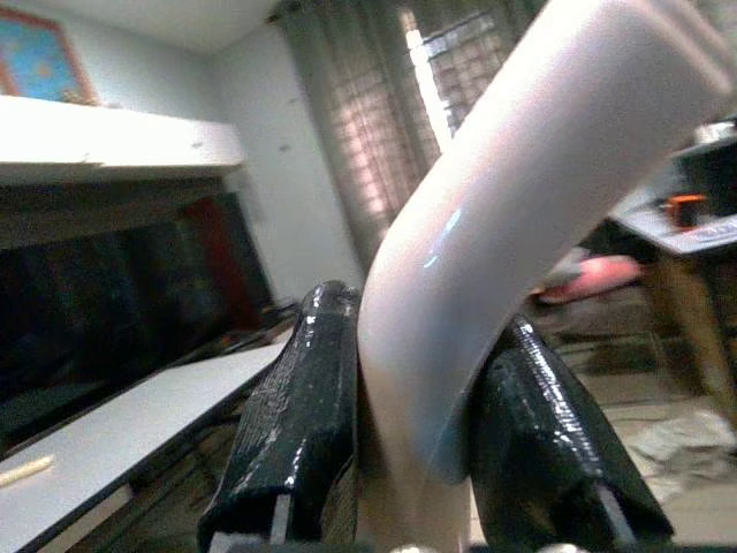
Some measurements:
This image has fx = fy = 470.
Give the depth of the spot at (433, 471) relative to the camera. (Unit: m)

About 0.07 m.

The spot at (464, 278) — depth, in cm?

Somewhere near 6 cm.

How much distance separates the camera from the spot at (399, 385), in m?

I'd estimate 0.07 m.

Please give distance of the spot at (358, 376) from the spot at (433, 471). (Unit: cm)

Close to 2 cm.

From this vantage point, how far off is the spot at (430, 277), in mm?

It's about 63 mm away.

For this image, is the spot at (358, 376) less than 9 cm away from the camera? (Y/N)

Y

